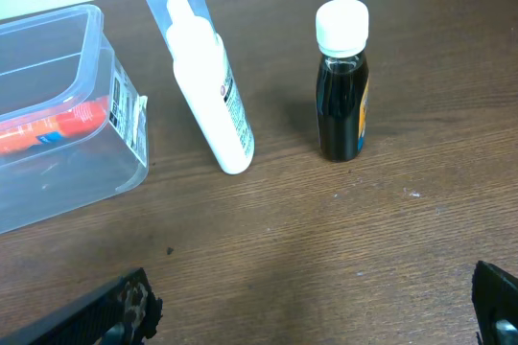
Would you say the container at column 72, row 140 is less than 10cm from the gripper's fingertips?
no
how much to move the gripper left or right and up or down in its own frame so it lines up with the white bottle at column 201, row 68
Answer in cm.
Move 5.8cm left and 5.0cm up.
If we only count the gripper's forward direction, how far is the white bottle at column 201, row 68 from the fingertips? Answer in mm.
119mm more.
